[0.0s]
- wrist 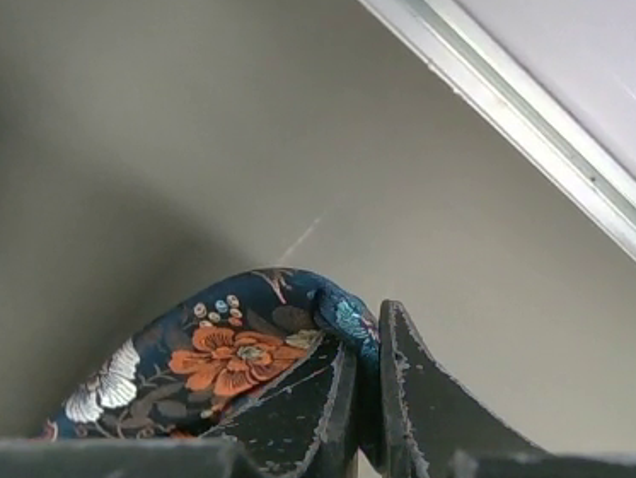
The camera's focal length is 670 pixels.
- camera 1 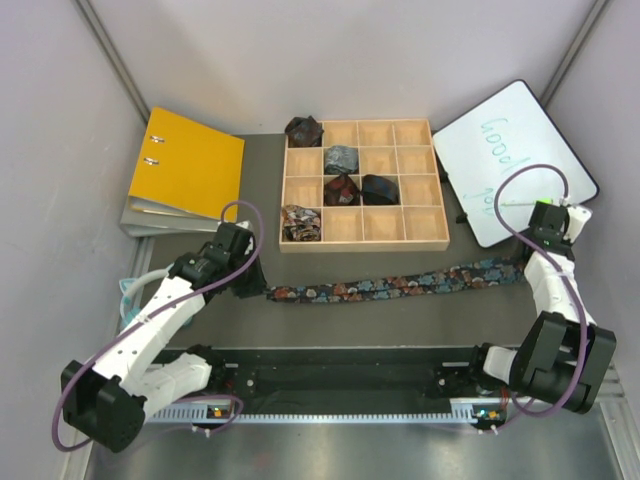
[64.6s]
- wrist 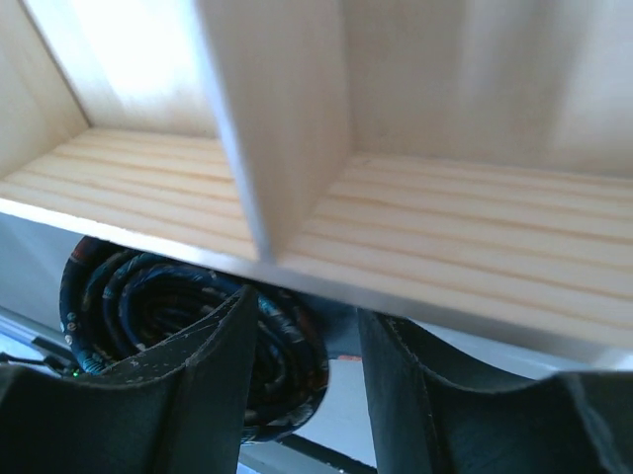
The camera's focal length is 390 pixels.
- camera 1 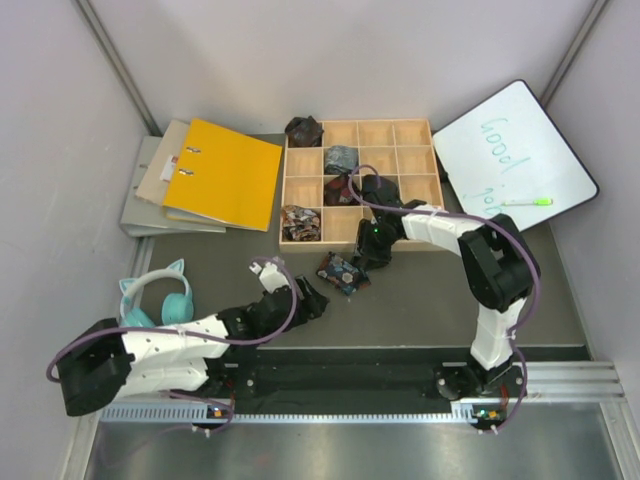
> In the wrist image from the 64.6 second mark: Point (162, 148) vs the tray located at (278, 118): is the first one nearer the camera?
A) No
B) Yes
A
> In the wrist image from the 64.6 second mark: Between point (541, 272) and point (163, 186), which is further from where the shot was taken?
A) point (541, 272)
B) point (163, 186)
B
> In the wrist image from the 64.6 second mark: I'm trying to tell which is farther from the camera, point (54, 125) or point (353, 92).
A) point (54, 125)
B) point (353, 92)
A
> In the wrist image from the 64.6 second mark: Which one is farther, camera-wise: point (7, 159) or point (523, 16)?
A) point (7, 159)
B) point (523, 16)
A
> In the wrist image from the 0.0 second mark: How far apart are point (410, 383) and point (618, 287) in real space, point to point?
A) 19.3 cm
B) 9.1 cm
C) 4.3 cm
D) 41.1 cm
A
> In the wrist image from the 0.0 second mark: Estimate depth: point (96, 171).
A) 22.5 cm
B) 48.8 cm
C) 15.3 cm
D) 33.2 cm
A
